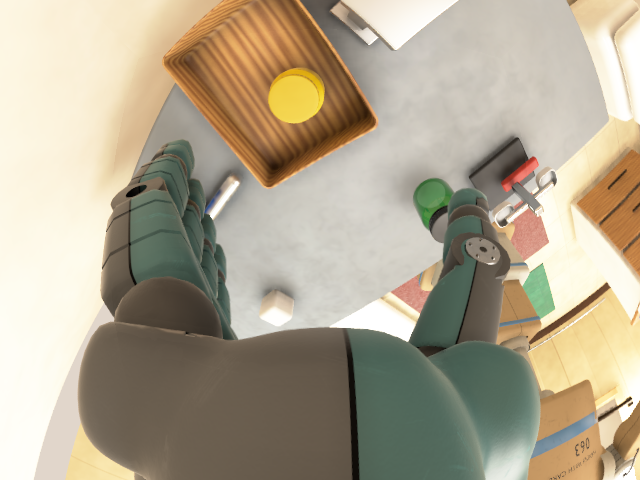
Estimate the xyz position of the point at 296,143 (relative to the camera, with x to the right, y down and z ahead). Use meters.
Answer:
(-0.029, -0.121, 0.320)

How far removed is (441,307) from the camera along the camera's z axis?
0.090 m

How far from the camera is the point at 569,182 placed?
1114 mm

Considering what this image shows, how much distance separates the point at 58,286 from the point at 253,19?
855 millimetres

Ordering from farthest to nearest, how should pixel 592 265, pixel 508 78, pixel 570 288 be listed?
pixel 570 288 → pixel 592 265 → pixel 508 78

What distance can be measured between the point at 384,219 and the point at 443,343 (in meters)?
0.328

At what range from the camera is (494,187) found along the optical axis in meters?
0.334

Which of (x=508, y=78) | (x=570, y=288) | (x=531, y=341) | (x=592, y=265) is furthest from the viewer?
(x=531, y=341)

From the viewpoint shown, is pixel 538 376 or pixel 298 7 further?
pixel 538 376

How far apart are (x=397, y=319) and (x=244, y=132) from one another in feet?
5.655

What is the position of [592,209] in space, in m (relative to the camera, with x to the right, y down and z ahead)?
(1.645, -0.184, 1.012)

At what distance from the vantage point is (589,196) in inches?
41.52

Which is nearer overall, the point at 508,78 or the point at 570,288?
the point at 508,78

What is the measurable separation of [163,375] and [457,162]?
387 mm

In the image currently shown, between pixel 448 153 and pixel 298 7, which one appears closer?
pixel 298 7

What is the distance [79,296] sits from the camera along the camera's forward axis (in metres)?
0.770

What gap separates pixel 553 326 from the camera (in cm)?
209.0

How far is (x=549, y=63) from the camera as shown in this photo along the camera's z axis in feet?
0.699

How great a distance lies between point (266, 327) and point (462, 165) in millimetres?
517

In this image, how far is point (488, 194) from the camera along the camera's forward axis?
1.123 ft

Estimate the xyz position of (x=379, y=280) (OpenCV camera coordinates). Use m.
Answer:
(0.109, 0.074, 0.478)

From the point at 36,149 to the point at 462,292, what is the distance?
507 millimetres

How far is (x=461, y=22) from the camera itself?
0.209m
